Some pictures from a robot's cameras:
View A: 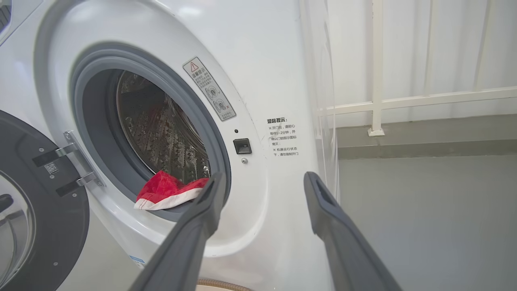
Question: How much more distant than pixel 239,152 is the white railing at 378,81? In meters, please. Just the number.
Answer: 0.560

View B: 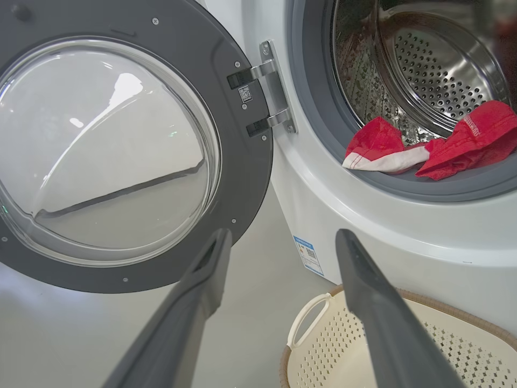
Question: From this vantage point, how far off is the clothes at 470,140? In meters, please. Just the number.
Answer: 0.273

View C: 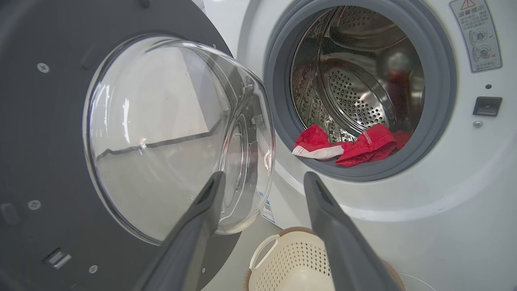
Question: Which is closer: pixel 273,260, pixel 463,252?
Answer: pixel 463,252

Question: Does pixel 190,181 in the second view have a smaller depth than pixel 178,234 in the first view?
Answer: no

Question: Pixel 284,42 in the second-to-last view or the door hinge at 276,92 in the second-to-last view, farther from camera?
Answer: door hinge at 276,92 in the second-to-last view

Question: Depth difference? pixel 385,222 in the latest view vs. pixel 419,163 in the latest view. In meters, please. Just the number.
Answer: 0.061

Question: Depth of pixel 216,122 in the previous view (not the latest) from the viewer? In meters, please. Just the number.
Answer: 0.376

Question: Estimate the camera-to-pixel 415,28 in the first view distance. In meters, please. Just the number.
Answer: 0.732

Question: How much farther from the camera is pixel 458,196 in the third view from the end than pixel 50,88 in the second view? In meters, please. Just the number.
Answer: 0.313

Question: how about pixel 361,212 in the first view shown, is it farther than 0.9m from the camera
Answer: no

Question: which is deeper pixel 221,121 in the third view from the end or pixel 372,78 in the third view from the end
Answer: pixel 372,78 in the third view from the end

